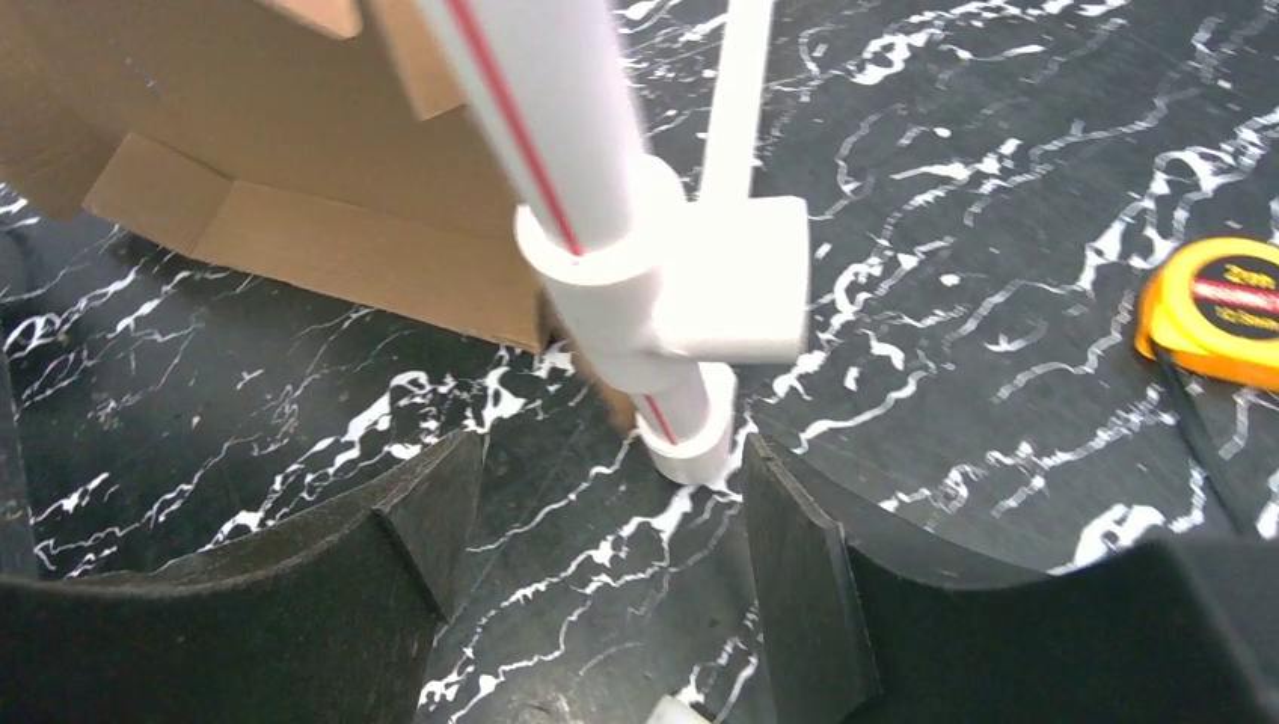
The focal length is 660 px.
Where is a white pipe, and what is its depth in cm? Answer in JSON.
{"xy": [744, 36], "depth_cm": 36.1}
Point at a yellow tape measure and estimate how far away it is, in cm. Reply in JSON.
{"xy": [1210, 300], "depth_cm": 25.6}
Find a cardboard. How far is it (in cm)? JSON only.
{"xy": [251, 127], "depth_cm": 32.6}
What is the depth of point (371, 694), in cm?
8.8
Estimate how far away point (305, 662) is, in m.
0.071
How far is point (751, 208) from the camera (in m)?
0.140
